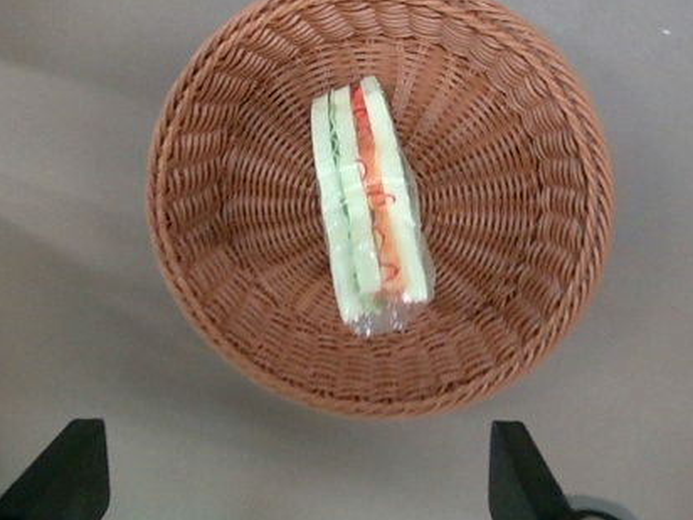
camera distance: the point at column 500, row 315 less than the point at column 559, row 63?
No
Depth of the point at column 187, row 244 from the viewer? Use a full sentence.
Looking through the camera, the point at column 187, row 244 is about 44.7 cm away.
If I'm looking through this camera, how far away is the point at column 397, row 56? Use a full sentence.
From the lens, the point at column 397, row 56 is about 40.8 cm away.
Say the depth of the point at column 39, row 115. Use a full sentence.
The point at column 39, row 115 lies at roughly 46.4 cm from the camera.
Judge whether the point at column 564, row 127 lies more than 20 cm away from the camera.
Yes
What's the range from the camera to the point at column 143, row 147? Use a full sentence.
Looking through the camera, the point at column 143, row 147 is about 46.4 cm away.
